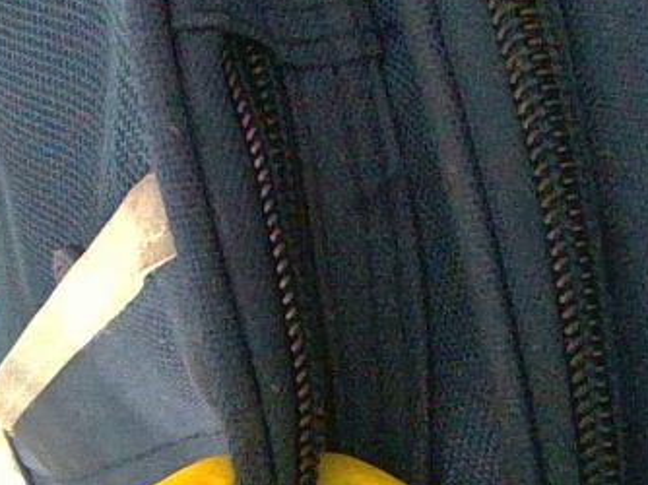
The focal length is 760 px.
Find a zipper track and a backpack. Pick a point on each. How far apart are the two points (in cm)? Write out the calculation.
Zipper track: at (253, 70), depth: about 8.1 cm
Backpack: at (493, 64), depth: about 8.1 cm
Offset in the image plane: about 2.6 cm
Depth offset = 8.1 - 8.1 = 0.0 cm
Distance = sqrt(offset in the image plane^2 + depth offset^2) = sqrt(2.6^2 + 0.0^2) = 2.6 cm
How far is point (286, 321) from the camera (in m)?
0.082
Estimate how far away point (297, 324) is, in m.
0.082
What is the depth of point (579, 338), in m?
0.085
